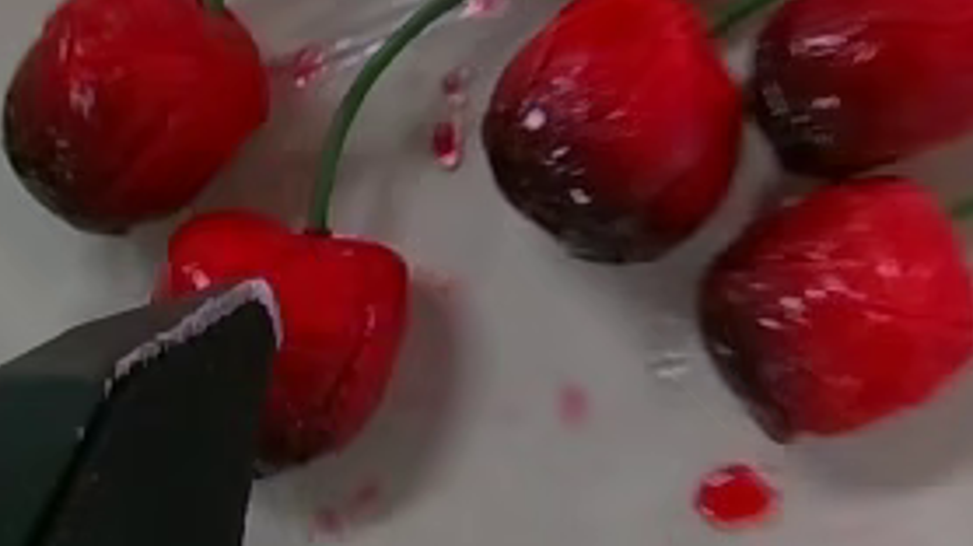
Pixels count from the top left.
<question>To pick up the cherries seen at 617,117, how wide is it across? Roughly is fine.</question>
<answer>~28 millimetres</answer>
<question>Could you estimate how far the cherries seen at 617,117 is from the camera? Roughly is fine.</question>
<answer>~146 millimetres</answer>
